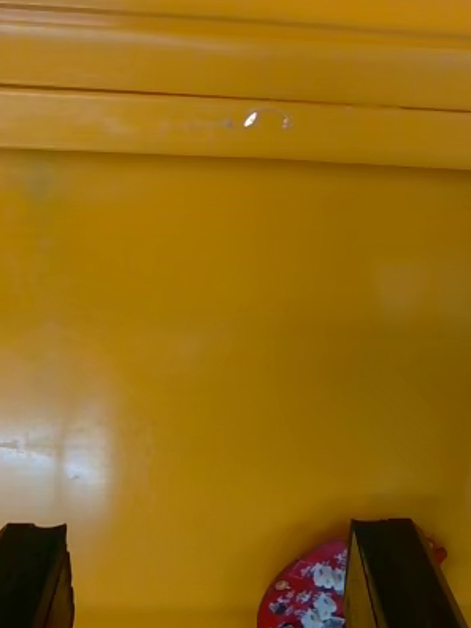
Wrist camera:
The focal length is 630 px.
Q: Find the depth of point (336, 571).
A: 291 mm
Q: Find the depth of point (276, 252).
A: 240 mm
Q: Find the depth of point (270, 419).
A: 271 mm
Q: Find the depth of point (267, 490).
A: 287 mm
Q: Find the depth of point (38, 27).
A: 143 mm
Q: Find the depth of point (130, 221).
A: 230 mm
